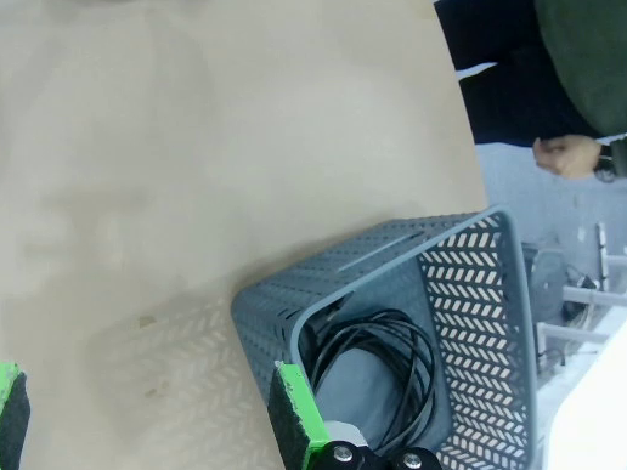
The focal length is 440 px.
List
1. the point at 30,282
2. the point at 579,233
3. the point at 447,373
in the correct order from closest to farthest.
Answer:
the point at 30,282 → the point at 447,373 → the point at 579,233

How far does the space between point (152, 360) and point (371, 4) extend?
35.4cm

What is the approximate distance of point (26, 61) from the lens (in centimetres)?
28.2

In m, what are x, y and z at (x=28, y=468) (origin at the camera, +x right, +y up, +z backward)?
(-0.240, -0.198, -0.284)

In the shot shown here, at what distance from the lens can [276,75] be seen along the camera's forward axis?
1.132 ft

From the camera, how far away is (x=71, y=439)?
11.93 inches

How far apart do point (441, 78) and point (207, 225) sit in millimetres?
233

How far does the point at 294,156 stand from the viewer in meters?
0.34

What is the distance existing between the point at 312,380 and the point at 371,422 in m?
0.09

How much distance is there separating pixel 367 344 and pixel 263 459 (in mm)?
131

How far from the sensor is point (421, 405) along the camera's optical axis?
0.39 metres

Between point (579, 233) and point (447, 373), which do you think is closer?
point (447, 373)

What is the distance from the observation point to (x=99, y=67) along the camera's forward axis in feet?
1.04

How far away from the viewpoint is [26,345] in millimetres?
290

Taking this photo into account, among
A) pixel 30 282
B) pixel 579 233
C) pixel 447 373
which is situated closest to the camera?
pixel 30 282

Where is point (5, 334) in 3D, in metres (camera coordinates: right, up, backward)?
(-0.239, -0.076, -0.281)

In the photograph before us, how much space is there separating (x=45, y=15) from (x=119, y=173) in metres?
0.15

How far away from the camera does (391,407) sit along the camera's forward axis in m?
0.39

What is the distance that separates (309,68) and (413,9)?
11.6cm

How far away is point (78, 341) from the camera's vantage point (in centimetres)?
31.0

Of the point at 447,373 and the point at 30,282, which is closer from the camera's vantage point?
the point at 30,282

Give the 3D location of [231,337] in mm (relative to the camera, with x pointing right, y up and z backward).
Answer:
(-63, -79, -333)
